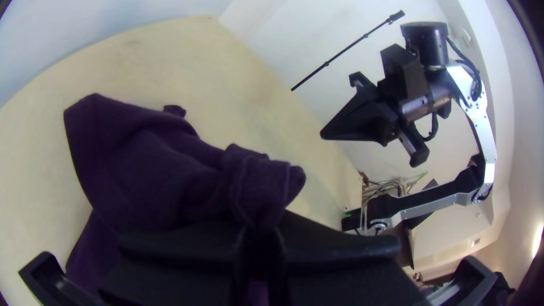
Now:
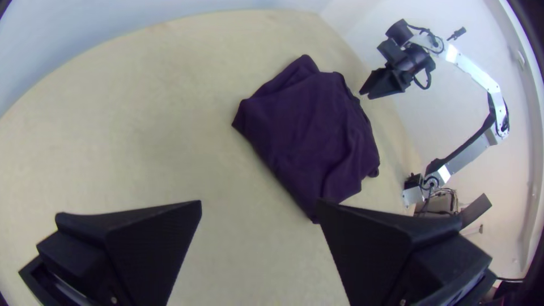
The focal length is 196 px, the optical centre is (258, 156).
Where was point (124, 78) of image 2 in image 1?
out of view
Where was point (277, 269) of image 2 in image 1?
out of view
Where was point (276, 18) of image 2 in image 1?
[139, 41]
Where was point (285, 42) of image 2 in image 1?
[143, 84]
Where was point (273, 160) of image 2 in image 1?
out of view
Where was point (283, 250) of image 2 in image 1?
out of view
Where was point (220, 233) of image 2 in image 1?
out of view
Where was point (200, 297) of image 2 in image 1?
out of view
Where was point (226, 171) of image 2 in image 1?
out of view
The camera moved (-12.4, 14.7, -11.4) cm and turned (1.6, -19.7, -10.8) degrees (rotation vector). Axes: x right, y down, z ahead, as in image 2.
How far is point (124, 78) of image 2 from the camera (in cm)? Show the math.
Match in image 1: out of view, so can't triangulate
Estimated depth: about 22.5 cm
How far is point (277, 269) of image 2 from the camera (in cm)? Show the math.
Match in image 1: out of view, so can't triangulate
Estimated depth: about 23.6 cm
